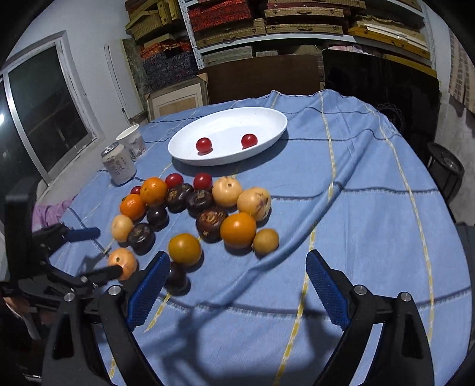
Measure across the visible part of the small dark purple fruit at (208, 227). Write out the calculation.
Real size ≈ 4.1 cm
Endpoints: (204, 240), (215, 208)
Size in pixels = √((215 - 204)² + (240 - 208)²) = 34 px
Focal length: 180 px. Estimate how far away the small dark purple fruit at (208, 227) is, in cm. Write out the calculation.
Distance = focal length × real size / size in pixels = 180 × 4.1 / 34 = 21.7 cm
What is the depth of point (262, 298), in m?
0.154
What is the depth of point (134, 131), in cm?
38.9
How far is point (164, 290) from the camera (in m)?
0.177
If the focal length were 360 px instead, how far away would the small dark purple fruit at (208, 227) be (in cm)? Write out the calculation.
Distance = focal length × real size / size in pixels = 360 × 4.1 / 34 = 43.4 cm
